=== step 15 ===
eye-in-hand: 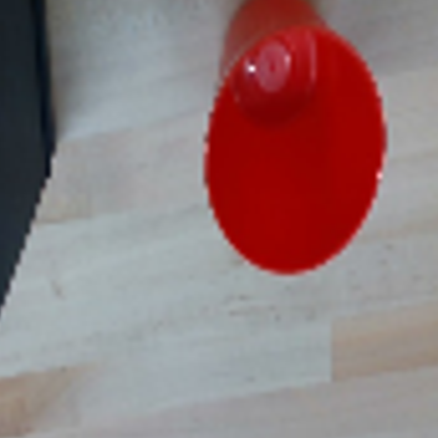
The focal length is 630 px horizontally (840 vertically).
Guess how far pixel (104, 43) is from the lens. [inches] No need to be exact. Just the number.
13

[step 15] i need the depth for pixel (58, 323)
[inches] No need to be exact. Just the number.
15

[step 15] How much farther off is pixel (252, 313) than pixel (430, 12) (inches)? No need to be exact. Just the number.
2

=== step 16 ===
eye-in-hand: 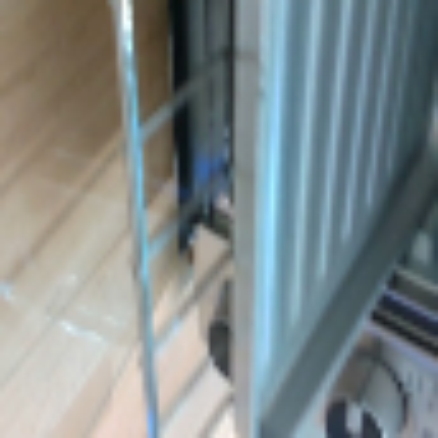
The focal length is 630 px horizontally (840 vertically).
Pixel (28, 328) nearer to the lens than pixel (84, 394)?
yes

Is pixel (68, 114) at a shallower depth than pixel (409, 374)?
yes

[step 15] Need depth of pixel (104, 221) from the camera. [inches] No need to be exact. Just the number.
14

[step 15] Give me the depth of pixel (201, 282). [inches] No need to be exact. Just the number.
15

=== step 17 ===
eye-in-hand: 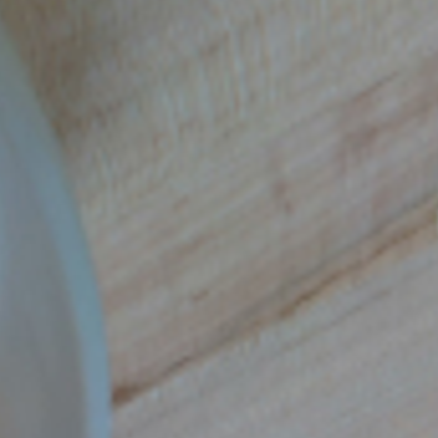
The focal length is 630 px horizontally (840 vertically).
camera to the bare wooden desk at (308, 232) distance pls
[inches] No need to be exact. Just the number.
5

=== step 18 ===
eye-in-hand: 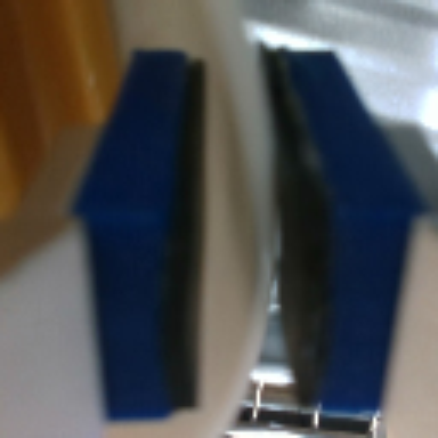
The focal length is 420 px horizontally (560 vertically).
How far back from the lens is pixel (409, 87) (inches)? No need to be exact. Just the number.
8

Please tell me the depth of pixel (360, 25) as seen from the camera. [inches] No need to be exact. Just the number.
8

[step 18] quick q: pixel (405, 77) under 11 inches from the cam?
yes

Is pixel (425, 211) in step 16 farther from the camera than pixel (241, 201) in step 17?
yes

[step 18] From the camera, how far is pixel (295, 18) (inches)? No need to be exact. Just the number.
8

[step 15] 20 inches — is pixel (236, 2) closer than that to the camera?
yes

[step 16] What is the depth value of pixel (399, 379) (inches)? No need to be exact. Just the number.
11

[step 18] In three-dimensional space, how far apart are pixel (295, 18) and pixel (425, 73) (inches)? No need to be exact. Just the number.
3

